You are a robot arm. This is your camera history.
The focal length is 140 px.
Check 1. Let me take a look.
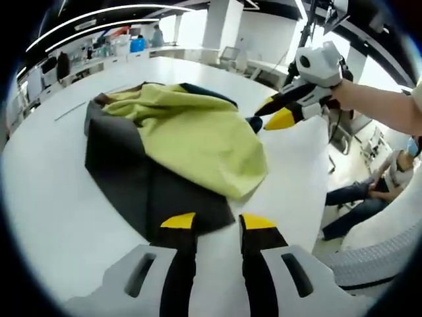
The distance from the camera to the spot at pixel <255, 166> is 169 millimeters.
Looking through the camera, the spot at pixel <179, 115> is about 217 millimeters away.
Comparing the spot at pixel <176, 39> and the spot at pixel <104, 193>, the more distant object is the spot at pixel <176, 39>.
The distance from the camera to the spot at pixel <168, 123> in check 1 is 206 millimeters.
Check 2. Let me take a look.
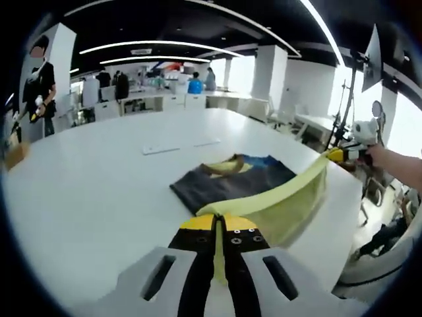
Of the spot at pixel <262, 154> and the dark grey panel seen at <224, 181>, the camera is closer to the dark grey panel seen at <224, 181>.
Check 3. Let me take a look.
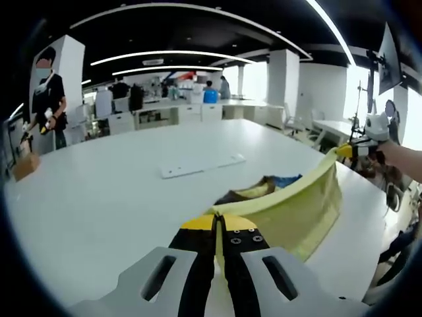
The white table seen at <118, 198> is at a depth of 285 millimeters.
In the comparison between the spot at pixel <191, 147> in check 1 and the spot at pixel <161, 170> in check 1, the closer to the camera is the spot at pixel <161, 170> in check 1.
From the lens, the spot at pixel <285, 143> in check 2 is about 624 millimeters away.
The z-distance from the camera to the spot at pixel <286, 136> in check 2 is 714 millimeters.
